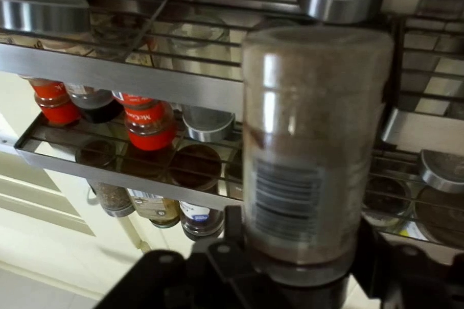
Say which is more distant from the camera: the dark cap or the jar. The dark cap is more distant.
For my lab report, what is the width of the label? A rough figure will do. I'd estimate 2 cm.
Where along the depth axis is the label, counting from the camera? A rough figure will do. It's roughly 12 cm from the lens.
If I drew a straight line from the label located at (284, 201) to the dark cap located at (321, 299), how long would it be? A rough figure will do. Around 4 cm, point to point.
